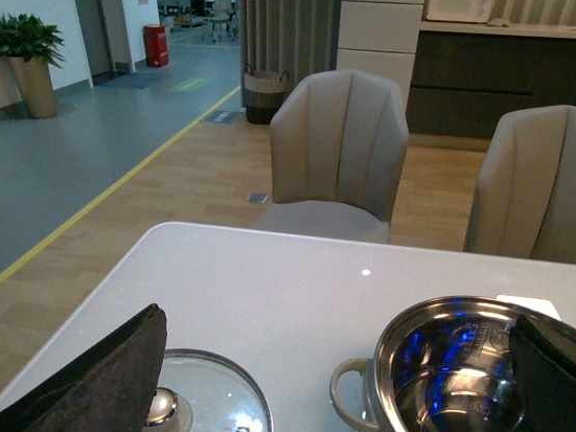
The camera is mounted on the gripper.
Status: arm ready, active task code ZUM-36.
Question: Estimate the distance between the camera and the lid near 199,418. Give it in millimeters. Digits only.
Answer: 454

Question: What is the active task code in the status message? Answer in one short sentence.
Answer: The active task code is ZUM-36.

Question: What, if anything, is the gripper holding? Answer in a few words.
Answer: Nothing at all.

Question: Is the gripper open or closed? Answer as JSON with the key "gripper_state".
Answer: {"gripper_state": "open"}

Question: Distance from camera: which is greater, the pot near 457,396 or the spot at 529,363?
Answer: pot near 457,396

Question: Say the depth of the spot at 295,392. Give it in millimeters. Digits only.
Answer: 503

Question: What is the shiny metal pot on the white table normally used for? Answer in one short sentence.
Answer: It is normally used for cooking food.

